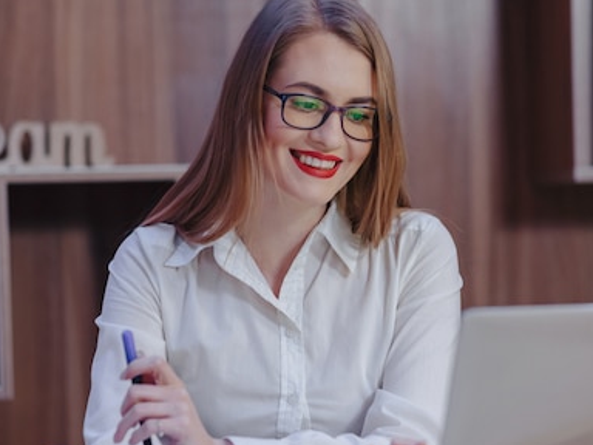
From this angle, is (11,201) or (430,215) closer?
(430,215)

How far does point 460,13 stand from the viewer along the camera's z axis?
3280mm

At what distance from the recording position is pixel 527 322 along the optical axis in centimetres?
123

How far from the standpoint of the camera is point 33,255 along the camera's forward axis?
3.21 meters

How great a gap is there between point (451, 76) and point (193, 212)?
4.66 feet

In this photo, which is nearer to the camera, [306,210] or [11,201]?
[306,210]

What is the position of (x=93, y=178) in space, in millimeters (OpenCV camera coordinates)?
(-431, -93, 2993)

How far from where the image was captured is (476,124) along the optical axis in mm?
3286

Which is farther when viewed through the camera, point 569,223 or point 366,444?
point 569,223

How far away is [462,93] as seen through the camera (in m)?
3.28

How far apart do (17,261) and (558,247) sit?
1.26 metres

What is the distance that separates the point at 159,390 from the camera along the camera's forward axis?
156 centimetres

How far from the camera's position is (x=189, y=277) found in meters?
1.95

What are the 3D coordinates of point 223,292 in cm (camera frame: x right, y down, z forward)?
(-10, 10, 195)

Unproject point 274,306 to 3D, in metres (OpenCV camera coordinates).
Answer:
(-0.03, 0.12, 1.94)

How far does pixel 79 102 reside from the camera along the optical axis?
10.5 ft

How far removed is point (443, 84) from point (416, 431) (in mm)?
1614

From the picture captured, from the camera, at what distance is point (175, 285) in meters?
1.95

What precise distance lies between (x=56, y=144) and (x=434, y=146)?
0.86 m

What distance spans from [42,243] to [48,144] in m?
0.23

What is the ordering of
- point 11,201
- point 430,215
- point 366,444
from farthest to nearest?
1. point 11,201
2. point 430,215
3. point 366,444

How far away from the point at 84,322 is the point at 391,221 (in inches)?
54.9

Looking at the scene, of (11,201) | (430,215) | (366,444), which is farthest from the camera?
(11,201)
